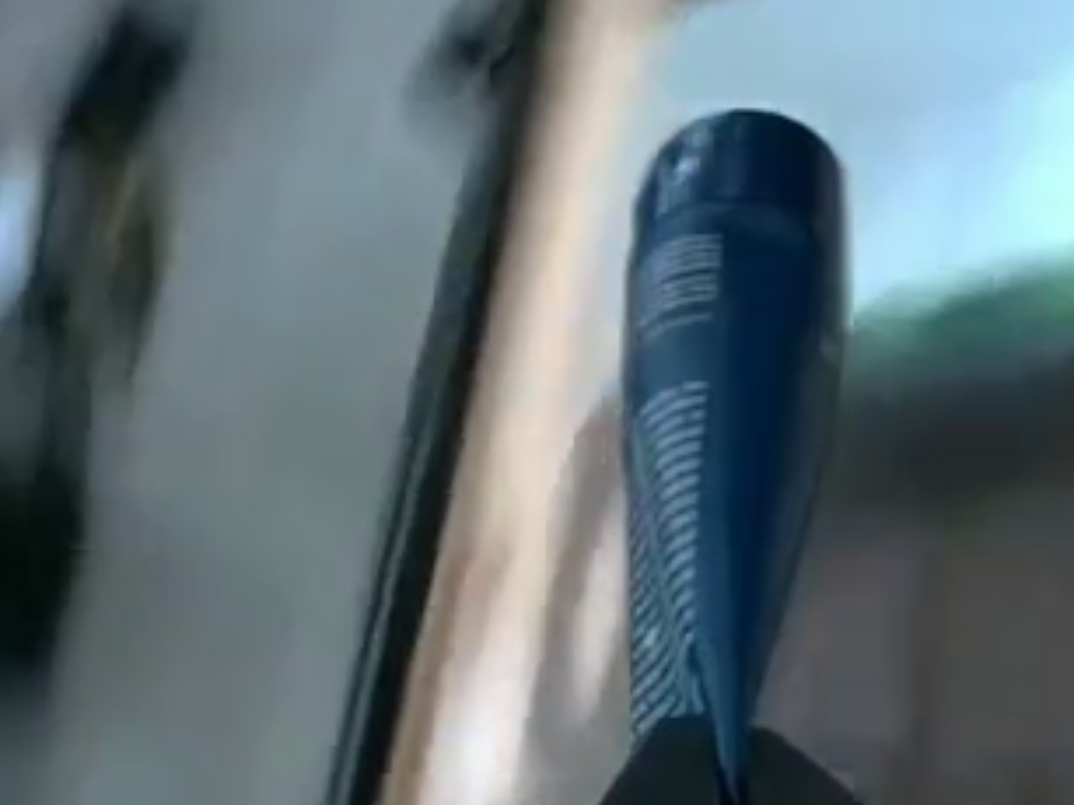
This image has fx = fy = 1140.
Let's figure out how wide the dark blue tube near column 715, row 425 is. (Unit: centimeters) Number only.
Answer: 2.0
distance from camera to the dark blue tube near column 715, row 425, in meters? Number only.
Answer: 0.115
